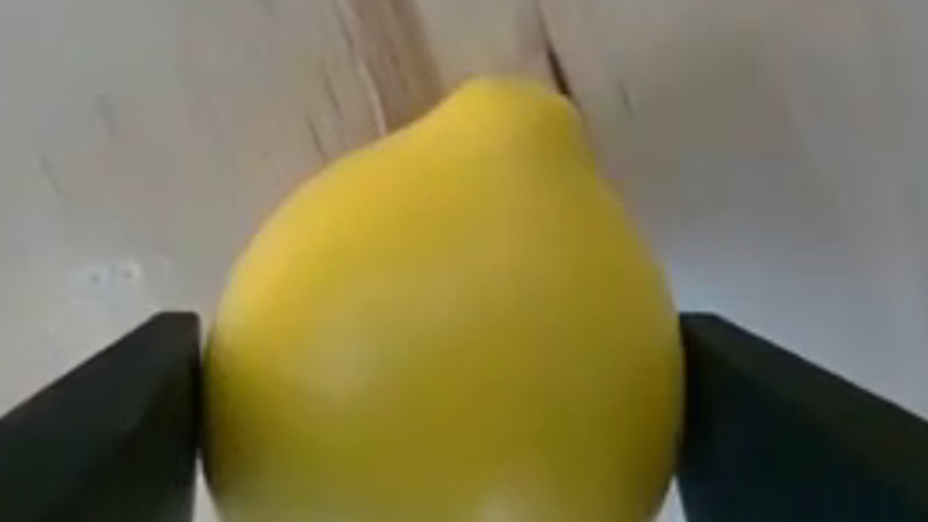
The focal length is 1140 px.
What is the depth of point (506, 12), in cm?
11.3
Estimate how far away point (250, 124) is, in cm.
11.6
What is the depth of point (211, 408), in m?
0.097
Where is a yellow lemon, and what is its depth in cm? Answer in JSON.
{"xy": [449, 359], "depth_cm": 8.8}
